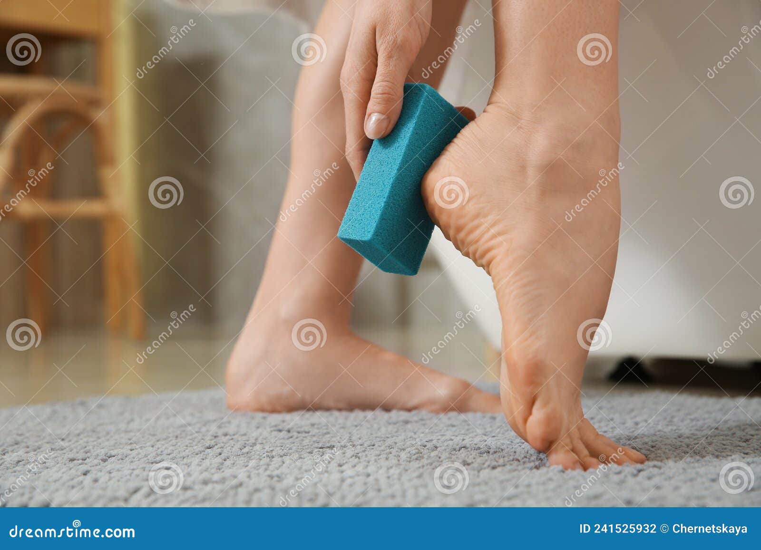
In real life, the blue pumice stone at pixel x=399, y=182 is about 95 mm long.
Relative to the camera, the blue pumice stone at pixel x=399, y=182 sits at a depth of 566 mm.
